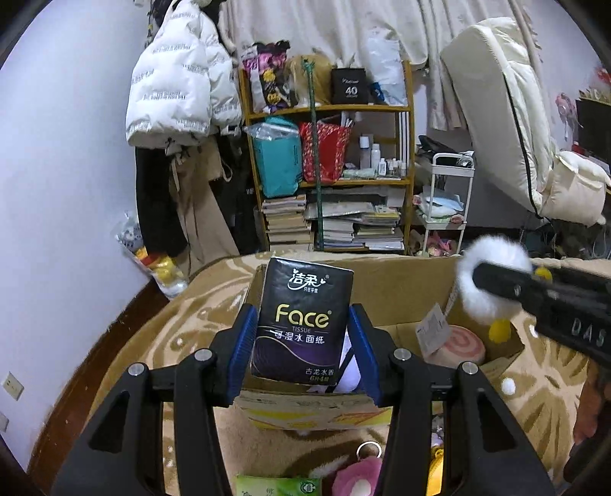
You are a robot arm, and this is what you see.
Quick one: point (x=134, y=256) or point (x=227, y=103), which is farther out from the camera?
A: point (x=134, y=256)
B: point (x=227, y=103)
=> A
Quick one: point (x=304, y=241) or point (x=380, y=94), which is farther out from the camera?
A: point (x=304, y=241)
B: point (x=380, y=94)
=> A
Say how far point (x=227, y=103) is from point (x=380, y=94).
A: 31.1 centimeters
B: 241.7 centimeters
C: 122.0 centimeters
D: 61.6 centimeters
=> D
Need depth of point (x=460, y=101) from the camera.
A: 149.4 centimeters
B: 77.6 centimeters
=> B
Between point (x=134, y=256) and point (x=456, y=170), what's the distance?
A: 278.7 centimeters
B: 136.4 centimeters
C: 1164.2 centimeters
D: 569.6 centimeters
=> B
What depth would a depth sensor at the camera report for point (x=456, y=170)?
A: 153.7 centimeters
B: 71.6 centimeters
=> B
